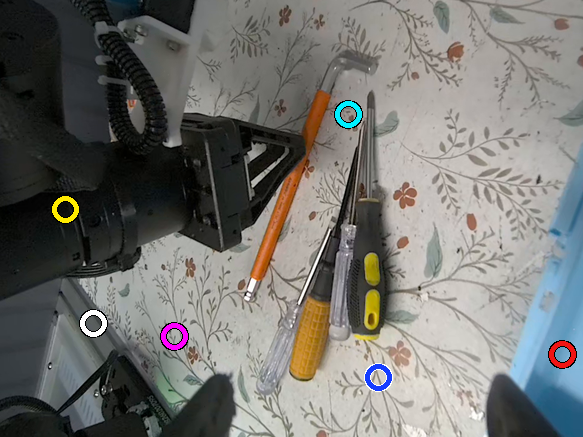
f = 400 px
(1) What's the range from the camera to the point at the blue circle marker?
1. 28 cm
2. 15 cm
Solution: 1
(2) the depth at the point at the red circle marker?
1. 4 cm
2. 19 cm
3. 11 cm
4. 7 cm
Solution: 2
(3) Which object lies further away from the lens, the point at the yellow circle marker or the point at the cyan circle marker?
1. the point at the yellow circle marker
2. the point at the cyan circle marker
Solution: 2
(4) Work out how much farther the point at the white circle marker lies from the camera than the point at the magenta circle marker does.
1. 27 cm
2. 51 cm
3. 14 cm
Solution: 3
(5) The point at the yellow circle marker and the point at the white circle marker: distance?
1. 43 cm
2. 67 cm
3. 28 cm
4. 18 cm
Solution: 1
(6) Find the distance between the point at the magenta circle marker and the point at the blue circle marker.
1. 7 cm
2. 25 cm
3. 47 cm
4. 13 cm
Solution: 2
